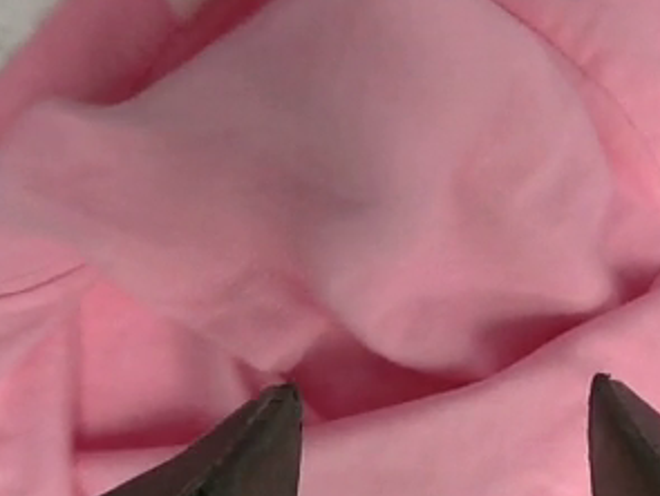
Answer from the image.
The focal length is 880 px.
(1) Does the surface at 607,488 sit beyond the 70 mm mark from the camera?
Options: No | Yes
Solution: Yes
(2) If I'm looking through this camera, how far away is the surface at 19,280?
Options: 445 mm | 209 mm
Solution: 209 mm
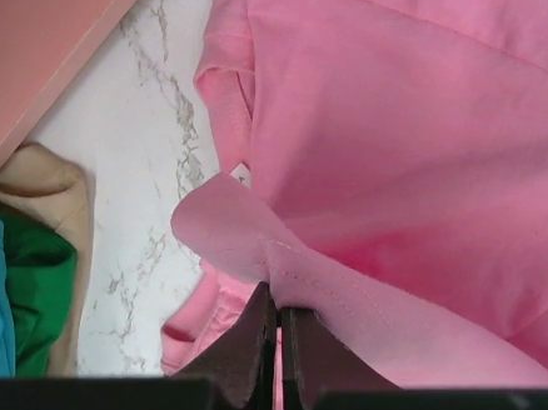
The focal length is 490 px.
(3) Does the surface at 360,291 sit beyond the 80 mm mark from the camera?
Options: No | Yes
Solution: Yes
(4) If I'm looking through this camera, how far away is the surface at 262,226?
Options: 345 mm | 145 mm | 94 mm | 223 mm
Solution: 145 mm
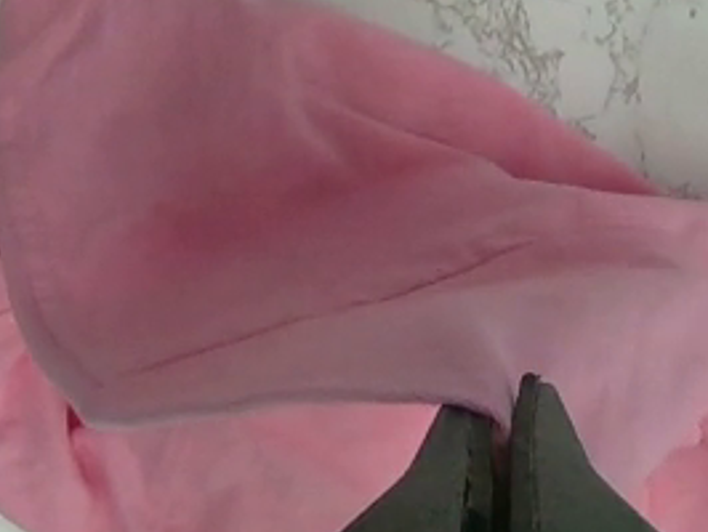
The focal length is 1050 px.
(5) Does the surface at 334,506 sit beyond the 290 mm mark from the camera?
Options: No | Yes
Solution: Yes
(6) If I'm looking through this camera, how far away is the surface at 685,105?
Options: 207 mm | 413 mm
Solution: 413 mm
